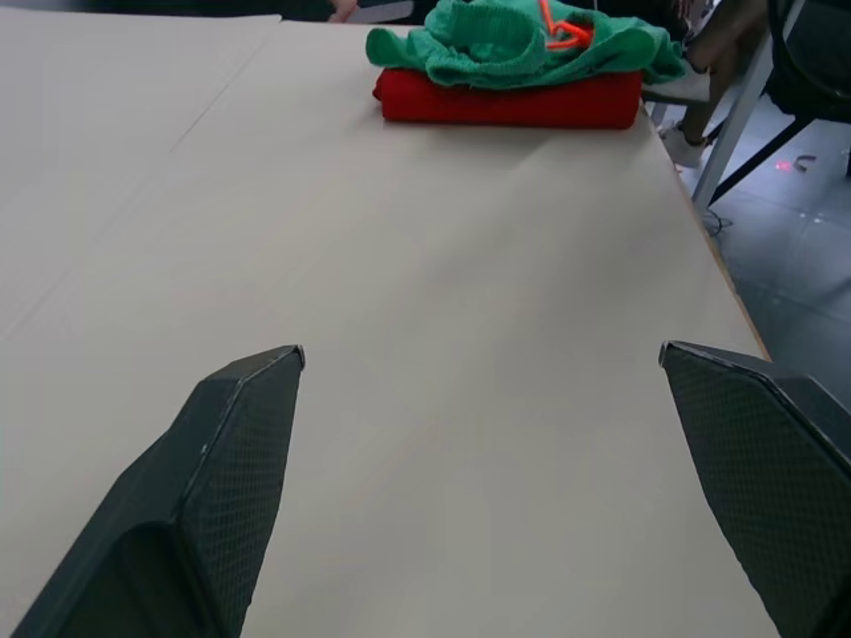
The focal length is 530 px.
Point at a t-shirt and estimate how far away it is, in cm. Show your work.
Location: (504, 103)
Edges: (375, 98), (638, 101)
Size in the image = sqrt((638 - 375)^2 + (101 - 98)^2) = 263 px
Physical size ≈ 21.8 cm
Distance from the camera = focal length * physical size / size in the image = 530 * 21.8 / 263 = 43.9 cm
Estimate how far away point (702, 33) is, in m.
1.173
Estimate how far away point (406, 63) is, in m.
0.440
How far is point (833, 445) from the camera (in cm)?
6.1
